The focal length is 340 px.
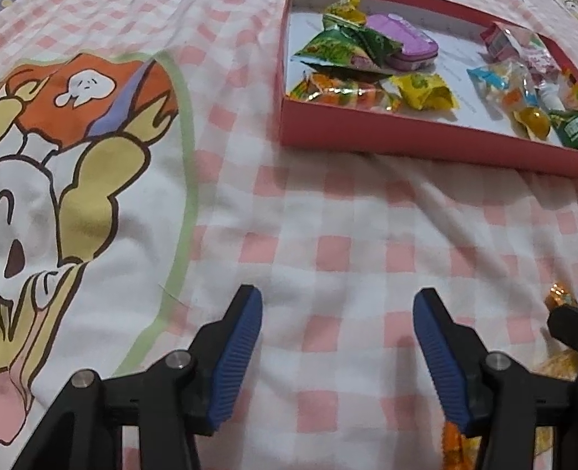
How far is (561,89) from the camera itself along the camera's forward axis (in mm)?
199

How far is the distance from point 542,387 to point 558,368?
0.290 ft

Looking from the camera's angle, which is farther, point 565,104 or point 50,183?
point 565,104

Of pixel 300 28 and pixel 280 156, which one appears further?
pixel 300 28

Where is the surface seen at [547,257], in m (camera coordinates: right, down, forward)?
(0.151, 0.017, 0.158)

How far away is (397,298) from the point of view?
0.147 m

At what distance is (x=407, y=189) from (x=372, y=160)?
2.5cm

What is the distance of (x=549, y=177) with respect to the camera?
0.605 ft

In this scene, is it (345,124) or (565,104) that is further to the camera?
(565,104)

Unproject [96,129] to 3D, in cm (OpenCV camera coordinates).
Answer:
(-11.1, -5.6, 16.4)

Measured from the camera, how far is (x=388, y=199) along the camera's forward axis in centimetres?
17.0

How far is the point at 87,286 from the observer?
0.136 m

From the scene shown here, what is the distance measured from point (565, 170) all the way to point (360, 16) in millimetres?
188

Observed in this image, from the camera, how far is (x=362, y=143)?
166mm

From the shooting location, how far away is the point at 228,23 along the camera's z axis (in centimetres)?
21.8

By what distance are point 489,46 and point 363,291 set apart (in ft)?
0.815

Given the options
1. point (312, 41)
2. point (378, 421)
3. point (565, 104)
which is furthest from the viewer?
point (565, 104)

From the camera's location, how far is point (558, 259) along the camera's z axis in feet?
0.516

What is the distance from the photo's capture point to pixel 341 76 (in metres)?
0.172

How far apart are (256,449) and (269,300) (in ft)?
0.206

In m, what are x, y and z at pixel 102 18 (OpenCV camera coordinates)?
(-0.188, -0.198, 0.241)

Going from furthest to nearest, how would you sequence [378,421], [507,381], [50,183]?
[50,183] > [378,421] > [507,381]

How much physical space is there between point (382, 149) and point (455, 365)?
0.406ft
